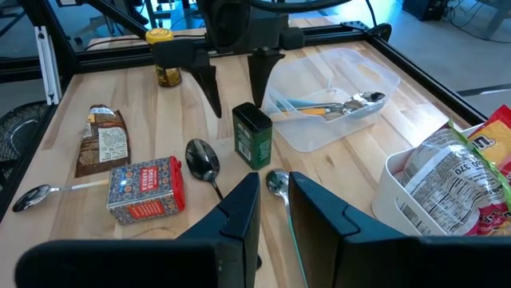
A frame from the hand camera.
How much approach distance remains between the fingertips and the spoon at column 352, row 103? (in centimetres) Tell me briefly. Approximately 34.4 centimeters.
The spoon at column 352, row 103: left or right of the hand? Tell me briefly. My answer: right.
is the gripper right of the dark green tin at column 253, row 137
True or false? true
